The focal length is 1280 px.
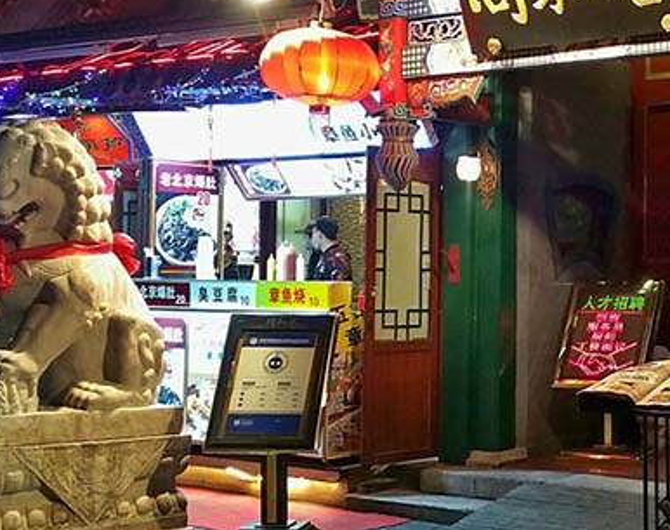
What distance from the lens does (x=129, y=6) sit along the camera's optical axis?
50.3 feet

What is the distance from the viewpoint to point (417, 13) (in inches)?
396

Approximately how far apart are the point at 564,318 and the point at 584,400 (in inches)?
211

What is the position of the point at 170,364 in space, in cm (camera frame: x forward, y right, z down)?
(1136, -142, 86)

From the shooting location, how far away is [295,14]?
40.1 feet

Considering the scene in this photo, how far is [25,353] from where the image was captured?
26.2ft

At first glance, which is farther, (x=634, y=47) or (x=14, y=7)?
(x=14, y=7)

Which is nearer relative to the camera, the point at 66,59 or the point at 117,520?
the point at 117,520

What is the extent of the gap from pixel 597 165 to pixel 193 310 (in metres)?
3.89

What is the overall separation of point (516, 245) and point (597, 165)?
1634 millimetres

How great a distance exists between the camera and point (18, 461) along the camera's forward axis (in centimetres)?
784

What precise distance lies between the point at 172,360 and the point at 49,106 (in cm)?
305

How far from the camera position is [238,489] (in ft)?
35.2

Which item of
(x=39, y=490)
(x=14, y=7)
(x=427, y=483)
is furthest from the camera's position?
(x=14, y=7)

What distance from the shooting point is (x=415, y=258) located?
10477 millimetres

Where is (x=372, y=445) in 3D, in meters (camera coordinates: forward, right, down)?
(10.16, 0.30, 1.42)

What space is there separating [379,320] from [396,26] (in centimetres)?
233

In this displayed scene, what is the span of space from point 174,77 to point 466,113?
8.78 feet

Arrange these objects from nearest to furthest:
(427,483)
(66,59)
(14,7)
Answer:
(427,483), (66,59), (14,7)

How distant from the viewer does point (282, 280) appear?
36.7 feet

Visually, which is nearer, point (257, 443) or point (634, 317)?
point (257, 443)

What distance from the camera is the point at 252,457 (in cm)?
887

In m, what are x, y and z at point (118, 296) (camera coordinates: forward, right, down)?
(8.37, -1.38, 0.20)
